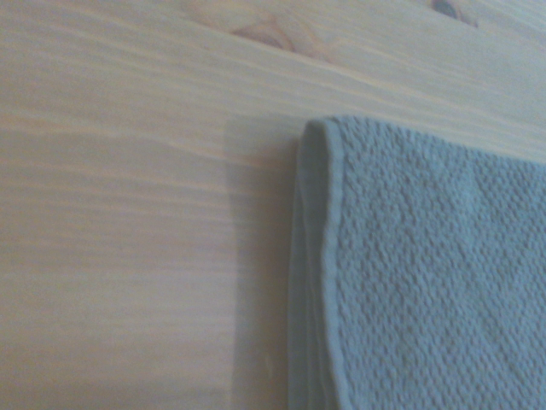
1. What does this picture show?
It shows a folded grey-blue textured cloth lying on a light wooden surface.
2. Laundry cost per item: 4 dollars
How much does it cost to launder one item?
It costs 4 dollars per item.
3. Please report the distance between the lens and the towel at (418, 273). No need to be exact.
Maybe 210 mm.
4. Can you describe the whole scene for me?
A folded grey-blue cloth with a bumpy texture rests on a pale wooden surface, reaching out of view at the right and bottom. The wood has visible grain and a few darker knots near the top. A soft shadow falls along the left side of the cloth, and the picture is slightly blurry.
